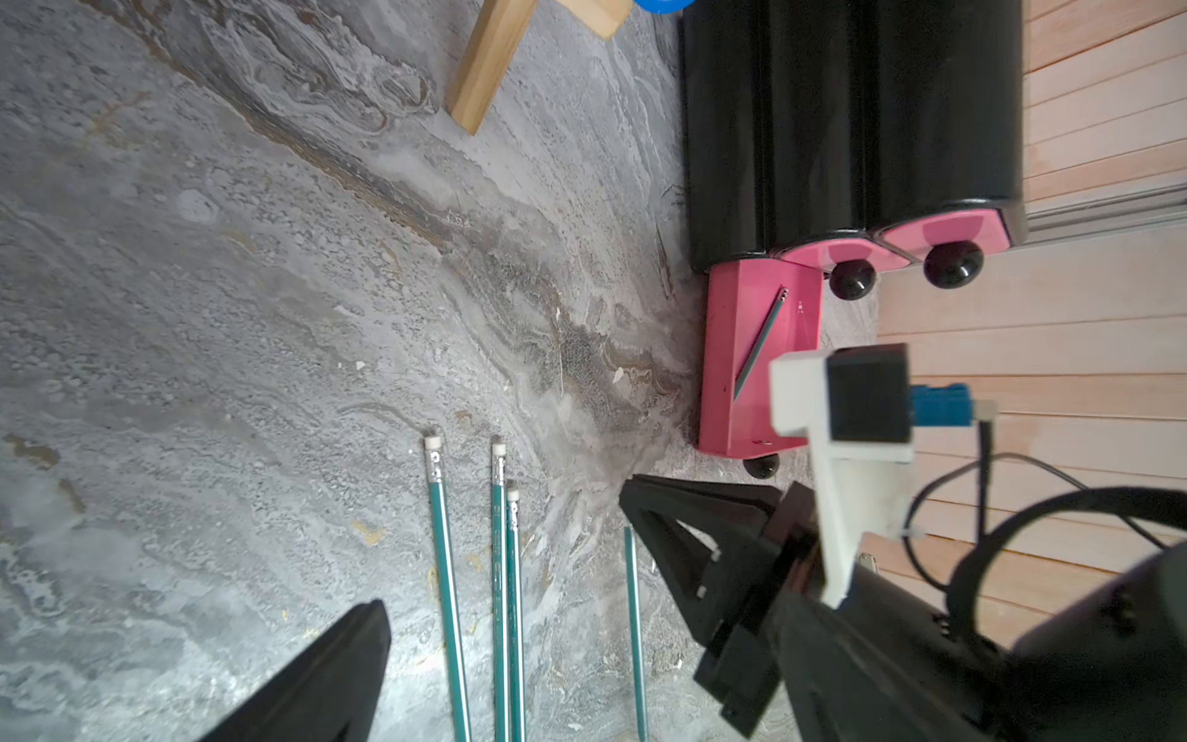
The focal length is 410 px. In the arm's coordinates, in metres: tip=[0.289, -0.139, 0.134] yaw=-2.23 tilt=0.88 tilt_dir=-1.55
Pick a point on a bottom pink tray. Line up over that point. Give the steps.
Bottom pink tray: pixel (739, 276)
Going straight down, the gripper lands at: (398, 509)
Error right in the picture ≈ 0.216 m
Error up in the picture ≈ 0.124 m
Picture right, in the arm's axes = (cos(yaw), sin(yaw)) = (cos(-2.23), sin(-2.23)) = (-0.612, -0.790)
Picture up, in the arm's axes = (-sin(yaw), cos(yaw)) = (0.790, -0.612)
Move = error right * picture right + error up * picture up = 0.216 * (-0.612, -0.790) + 0.124 * (0.790, -0.612) = (-0.034, -0.247) m
Target = tip + move = (0.289, -0.139) + (-0.034, -0.247) = (0.255, -0.386) m
Length of the move = sqrt((-0.034)^2 + (-0.247)^2) = 0.249 m
Lined up already (within 0.02 m)? 0.249 >= 0.02, so no
